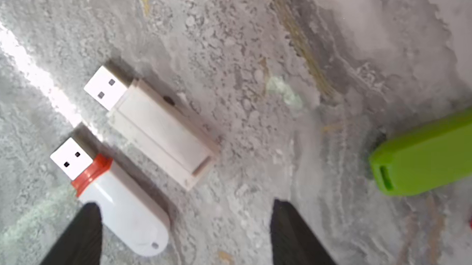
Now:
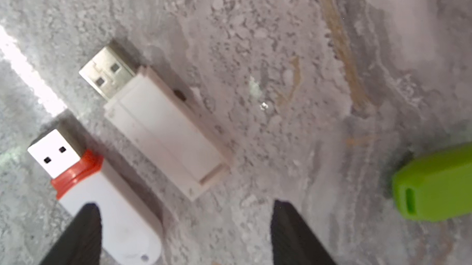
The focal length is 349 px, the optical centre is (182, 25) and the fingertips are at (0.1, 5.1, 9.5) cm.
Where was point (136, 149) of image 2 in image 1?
[138, 150]
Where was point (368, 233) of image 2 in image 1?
[358, 214]
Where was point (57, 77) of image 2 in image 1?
[69, 95]
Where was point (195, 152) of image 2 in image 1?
[185, 148]
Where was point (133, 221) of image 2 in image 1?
[141, 213]
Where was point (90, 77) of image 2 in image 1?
[93, 92]
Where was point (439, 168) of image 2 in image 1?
[405, 145]
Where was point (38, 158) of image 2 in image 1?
[59, 164]
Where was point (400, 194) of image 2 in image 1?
[376, 172]
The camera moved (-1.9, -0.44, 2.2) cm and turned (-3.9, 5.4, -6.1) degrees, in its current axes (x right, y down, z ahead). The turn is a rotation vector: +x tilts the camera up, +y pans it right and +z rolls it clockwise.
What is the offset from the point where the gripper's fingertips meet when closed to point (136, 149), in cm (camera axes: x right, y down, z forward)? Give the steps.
In image 1: (138, 150)
Lens distortion: small
Without the rotation = (138, 150) rotated by (3.9, -5.4, 6.1) degrees = (94, 119)
Shift in x = 94 - 136 = -42 px
Pixels from centre = 94 - 182 = -88 px
Depth = (focal length * move right - pixels from centre * move ahead) / shift = (349 * (-1.9) - (-88) * 2.2) / (-42) = (-663.1 - (-193.6)) / (-42) = -469.5 / (-42) = 11.2 cm
Right of the camera ≈ -1.5 cm
Down from the camera ≈ 3.7 cm
Offset = (right, down, depth) - fingertips = (-1.5, 3.7, 11.2) - (0.1, 5.1, 9.5) = (-1.6, -1.4, 1.7) cm
Between the fingers? no
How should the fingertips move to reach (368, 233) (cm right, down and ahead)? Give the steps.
In image 1: (358, 214)
Lens distortion: small
Without the rotation = (358, 214) rotated by (3.9, -5.4, 6.1) degrees = (295, 192)
Shift in x = 295 - 368 = -73 px
Pixels from centre = 295 - 182 = 113 px
Depth = (focal length * move right - pixels from centre * move ahead) / shift = (349 * (-1.9) - 113 * 2.2) / (-73) = (-663.1 - 248.6) / (-73) = -911.7 / (-73) = 12.5 cm
Right of the camera ≈ 6.7 cm
Down from the camera ≈ 7.0 cm
Offset = (right, down, depth) - fingertips = (6.7, 7.0, 12.5) - (0.1, 5.1, 9.5) = (6.6, 1.9, 3.0) cm
Between the fingers? no
